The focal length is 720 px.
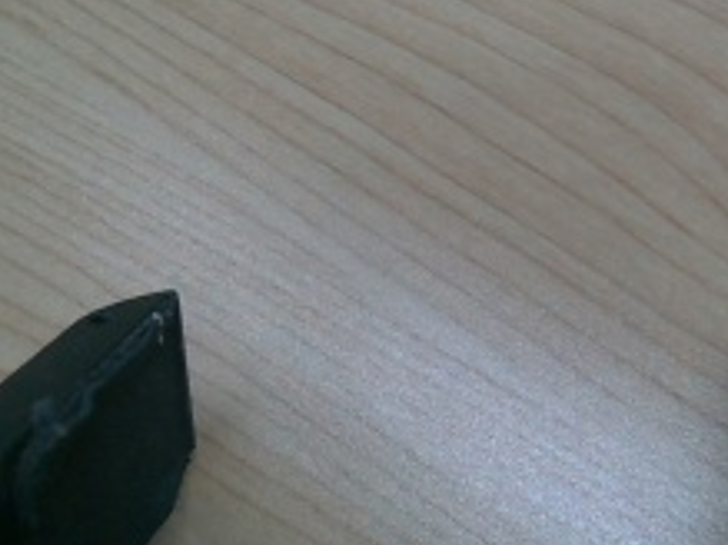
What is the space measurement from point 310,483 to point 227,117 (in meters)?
0.067

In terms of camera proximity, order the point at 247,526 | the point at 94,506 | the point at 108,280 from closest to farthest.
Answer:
the point at 94,506 < the point at 247,526 < the point at 108,280

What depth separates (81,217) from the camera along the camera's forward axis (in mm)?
123

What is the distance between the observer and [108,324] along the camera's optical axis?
83 millimetres

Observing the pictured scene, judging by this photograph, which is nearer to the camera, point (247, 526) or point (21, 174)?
point (247, 526)

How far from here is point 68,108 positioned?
13.5cm

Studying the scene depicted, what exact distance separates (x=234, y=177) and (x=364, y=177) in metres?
0.022

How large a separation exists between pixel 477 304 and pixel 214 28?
0.250 feet

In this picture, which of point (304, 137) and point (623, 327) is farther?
point (304, 137)

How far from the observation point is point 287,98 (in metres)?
0.132

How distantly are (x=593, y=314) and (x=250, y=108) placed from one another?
0.070m

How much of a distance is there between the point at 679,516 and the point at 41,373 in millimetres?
79

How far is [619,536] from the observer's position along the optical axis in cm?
9.1

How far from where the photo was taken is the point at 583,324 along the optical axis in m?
0.106

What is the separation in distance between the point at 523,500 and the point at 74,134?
0.321ft

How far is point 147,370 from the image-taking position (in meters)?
0.080

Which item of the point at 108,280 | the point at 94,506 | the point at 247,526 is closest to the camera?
the point at 94,506

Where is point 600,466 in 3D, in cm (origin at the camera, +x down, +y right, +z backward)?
(2.7, 3.2, -9.6)

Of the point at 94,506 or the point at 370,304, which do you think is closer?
the point at 94,506

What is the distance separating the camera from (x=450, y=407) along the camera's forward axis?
0.102 m

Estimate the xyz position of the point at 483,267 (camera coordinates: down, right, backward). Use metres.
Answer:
(-0.001, 0.019, -0.112)

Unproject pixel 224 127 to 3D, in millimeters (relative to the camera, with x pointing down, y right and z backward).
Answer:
(-25, -24, -130)

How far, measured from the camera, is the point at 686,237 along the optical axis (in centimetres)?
11.1
